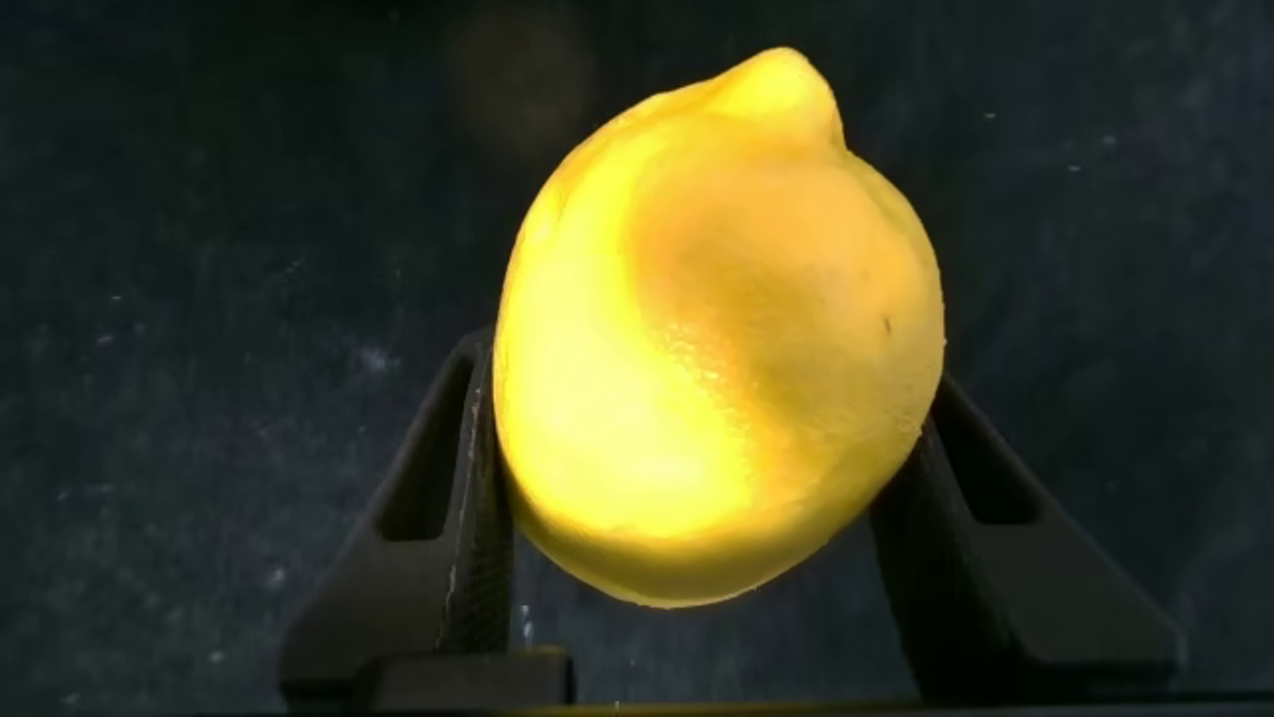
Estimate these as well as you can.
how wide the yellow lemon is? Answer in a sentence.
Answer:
The yellow lemon measures 6.5cm across.
